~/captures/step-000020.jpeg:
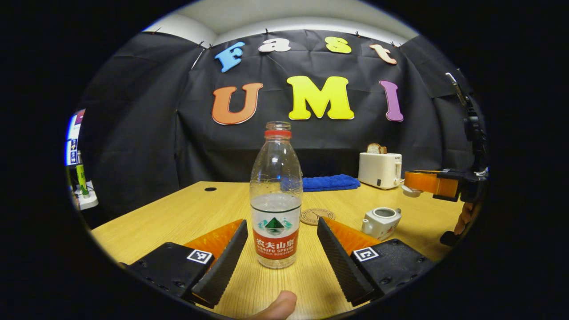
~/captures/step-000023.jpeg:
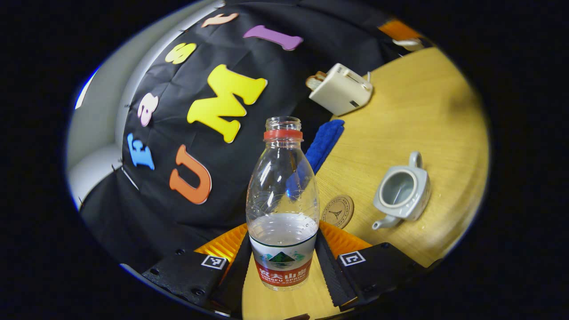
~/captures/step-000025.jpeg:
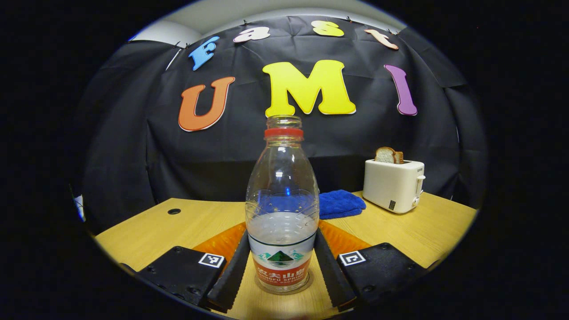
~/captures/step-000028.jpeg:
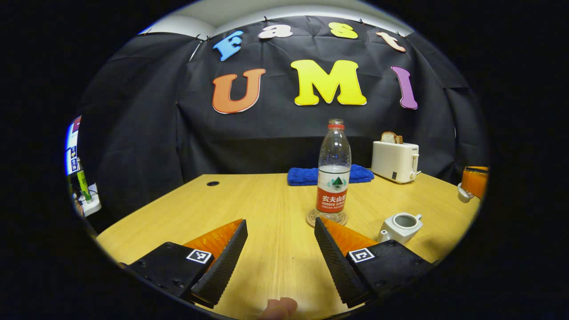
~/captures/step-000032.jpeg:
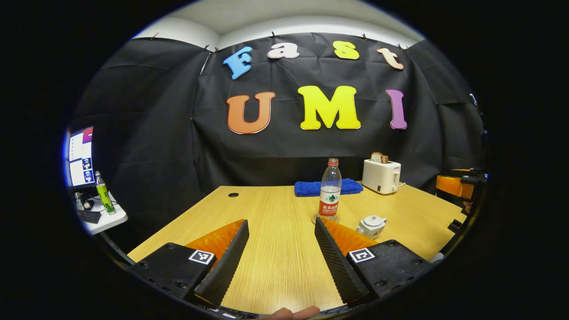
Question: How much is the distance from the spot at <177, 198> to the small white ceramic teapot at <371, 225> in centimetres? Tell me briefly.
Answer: Around 91.9 cm.

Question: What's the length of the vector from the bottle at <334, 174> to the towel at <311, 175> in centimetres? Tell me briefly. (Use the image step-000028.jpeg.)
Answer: 29.6 cm

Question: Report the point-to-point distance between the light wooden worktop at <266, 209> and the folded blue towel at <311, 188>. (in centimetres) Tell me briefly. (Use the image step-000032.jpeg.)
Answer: Estimated: 26.0 cm.

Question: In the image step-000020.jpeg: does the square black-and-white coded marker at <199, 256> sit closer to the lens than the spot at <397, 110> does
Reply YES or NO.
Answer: YES

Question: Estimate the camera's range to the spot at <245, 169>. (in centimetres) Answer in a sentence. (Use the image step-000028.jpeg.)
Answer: It's roughly 67.4 cm from the lens.

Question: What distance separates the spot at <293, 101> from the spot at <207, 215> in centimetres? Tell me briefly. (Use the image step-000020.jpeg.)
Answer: Best guess: 67.8 cm.

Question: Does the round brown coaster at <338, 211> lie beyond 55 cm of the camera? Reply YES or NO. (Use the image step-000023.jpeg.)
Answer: NO

